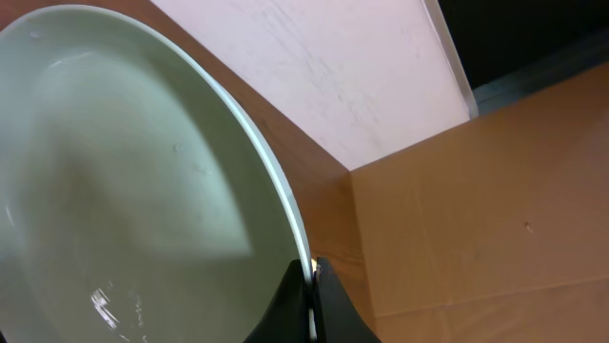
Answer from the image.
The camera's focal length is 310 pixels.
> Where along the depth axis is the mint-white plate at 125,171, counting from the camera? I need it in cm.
approximately 13.2 centimetres
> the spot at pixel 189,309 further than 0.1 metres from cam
yes
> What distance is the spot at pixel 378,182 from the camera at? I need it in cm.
approximately 89.5 centimetres
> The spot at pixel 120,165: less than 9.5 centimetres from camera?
no
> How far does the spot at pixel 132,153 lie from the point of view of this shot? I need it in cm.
approximately 12.9 centimetres
